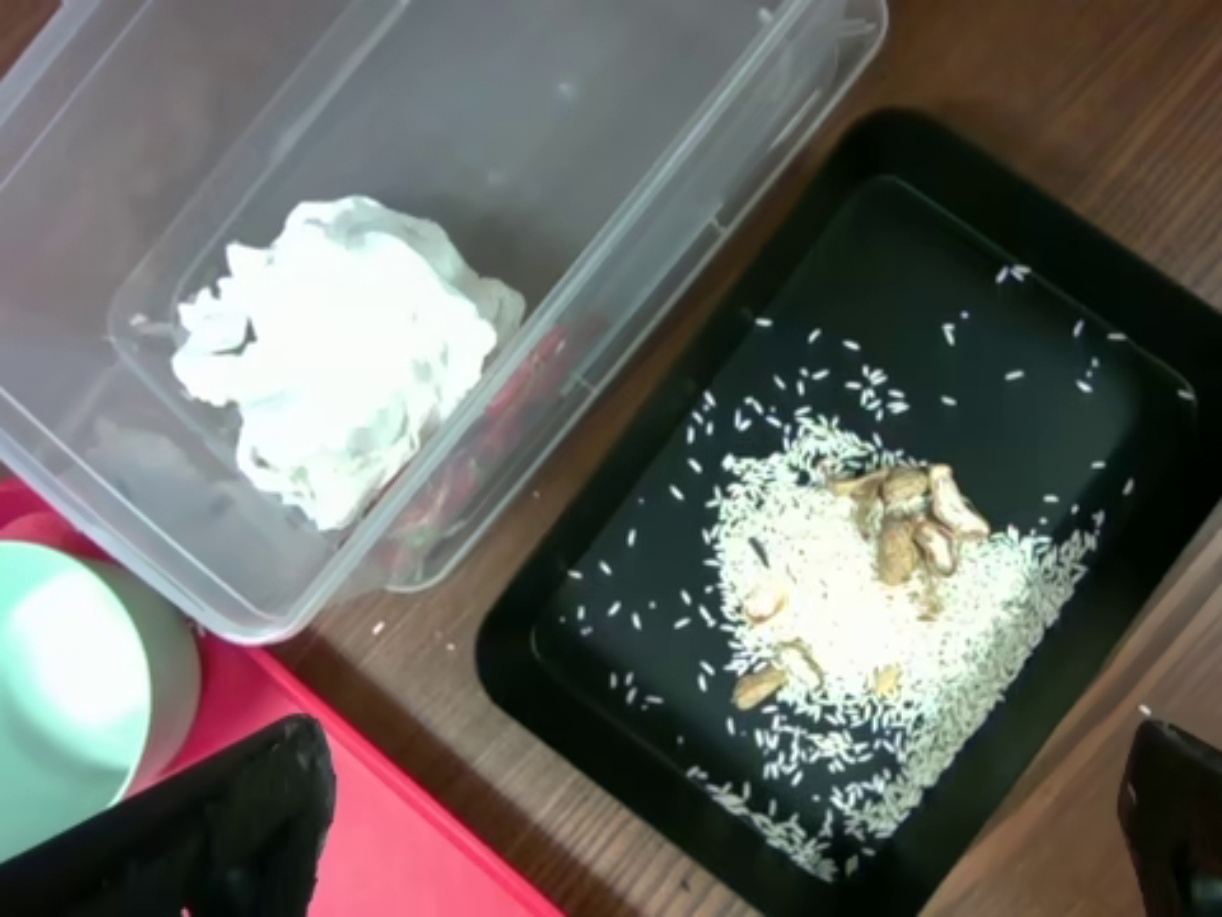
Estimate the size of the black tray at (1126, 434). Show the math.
True size ≈ 27.2 cm
Opposite edges: (656, 824), (1099, 233)
Size in the image = √((1099 - 656)² + (824 - 233)²) = 739 px
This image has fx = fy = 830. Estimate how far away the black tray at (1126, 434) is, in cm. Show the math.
Distance from the camera = focal length · true size / size in the image = 830 · 27.2 / 739 = 30.5 cm
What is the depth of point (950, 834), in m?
0.30
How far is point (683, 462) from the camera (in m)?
0.34
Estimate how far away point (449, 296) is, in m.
0.30
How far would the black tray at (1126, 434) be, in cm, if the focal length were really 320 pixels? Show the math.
Distance from the camera = focal length · true size / size in the image = 320 · 27.2 / 739 = 11.8 cm
